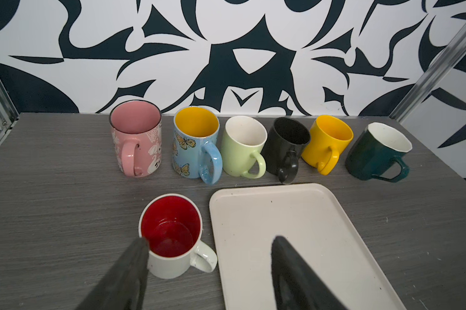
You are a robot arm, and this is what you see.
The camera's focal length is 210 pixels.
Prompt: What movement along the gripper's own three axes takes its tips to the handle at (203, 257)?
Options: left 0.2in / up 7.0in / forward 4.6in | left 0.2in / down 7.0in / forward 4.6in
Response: left 0.2in / down 7.0in / forward 4.6in

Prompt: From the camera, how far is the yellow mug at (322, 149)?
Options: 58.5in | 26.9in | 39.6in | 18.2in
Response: 18.2in

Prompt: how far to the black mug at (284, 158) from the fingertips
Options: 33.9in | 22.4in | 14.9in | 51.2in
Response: 14.9in

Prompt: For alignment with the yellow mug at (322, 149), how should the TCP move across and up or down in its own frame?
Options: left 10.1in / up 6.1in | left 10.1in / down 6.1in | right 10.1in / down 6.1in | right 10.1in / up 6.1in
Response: right 10.1in / down 6.1in

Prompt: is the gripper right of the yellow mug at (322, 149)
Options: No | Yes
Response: No

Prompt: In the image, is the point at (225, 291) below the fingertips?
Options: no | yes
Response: yes

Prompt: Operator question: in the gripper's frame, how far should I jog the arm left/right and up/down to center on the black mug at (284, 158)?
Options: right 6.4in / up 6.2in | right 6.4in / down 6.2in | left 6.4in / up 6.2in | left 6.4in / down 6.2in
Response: right 6.4in / down 6.2in

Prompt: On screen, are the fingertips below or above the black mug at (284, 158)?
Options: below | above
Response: below

